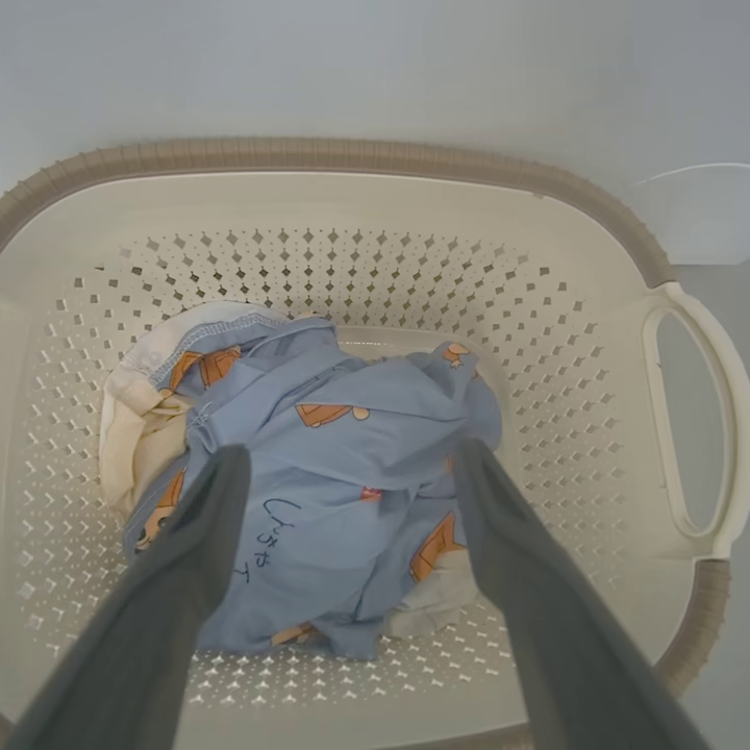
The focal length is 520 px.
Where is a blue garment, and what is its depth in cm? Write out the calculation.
Location: (350, 423)
Edge pixels: (285, 628), (337, 341)
Apparent span = sqrt((337 - 285)**2 + (628 - 341)**2) = 292 px
True span ~ 13.8 cm
Depth = focal length * true span / apparent span = 520 * 13.8 / 292 = 24.6 cm
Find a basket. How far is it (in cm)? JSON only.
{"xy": [433, 243], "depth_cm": 25.8}
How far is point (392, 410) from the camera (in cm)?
24.3
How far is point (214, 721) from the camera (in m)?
0.187
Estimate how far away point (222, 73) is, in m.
0.173
